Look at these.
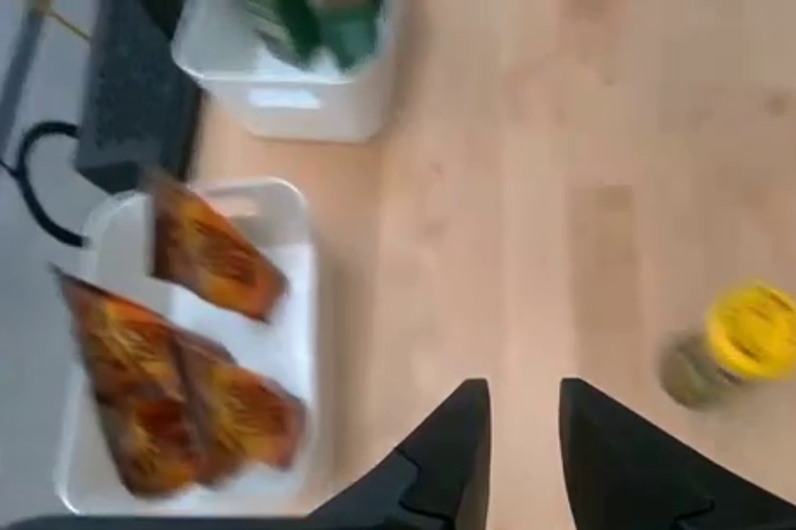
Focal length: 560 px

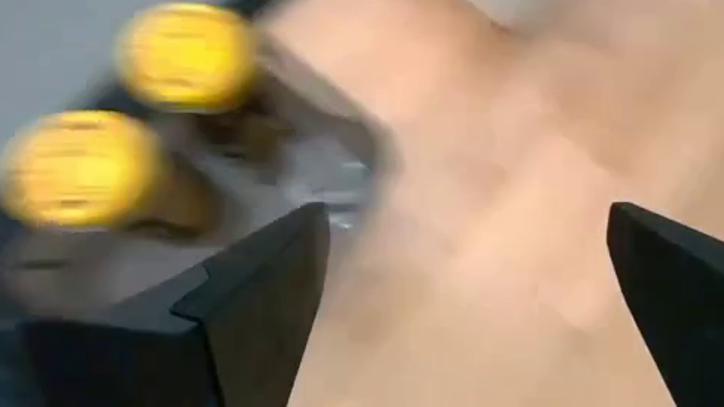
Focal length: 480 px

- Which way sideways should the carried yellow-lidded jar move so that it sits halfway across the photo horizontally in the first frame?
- Left
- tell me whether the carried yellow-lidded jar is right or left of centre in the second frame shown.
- Left
